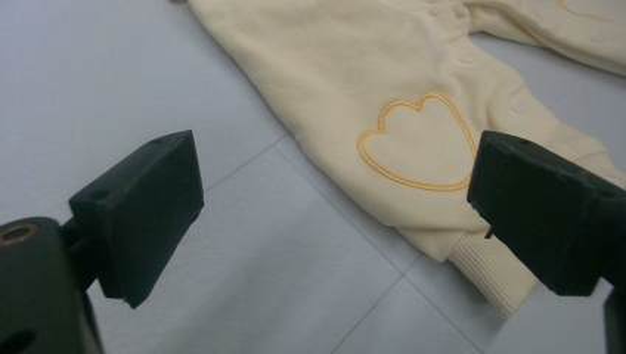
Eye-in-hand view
Which of the point at (0, 170) or the point at (485, 174) is the shorter distance from the camera?
the point at (485, 174)
the depth at the point at (566, 329)?
13.9 centimetres
How far apart, point to point, are the point at (242, 115) and the point at (0, 170)?
12.1 centimetres
Measure the point at (229, 140) to the point at (485, 174), straight line.
12.9 centimetres
